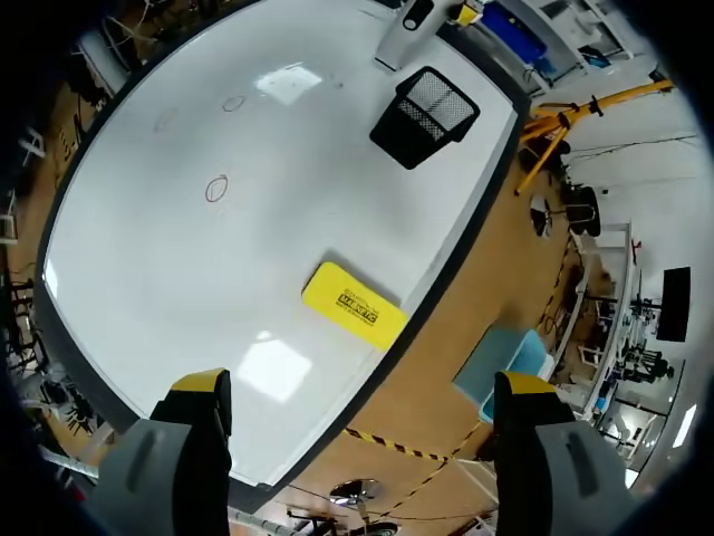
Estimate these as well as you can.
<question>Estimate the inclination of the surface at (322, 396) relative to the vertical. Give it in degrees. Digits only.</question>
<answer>90</answer>
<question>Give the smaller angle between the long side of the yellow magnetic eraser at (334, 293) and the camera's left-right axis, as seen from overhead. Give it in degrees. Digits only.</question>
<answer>35</answer>
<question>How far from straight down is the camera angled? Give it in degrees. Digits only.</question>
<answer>14</answer>
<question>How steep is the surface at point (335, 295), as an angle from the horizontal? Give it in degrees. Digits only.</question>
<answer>3</answer>
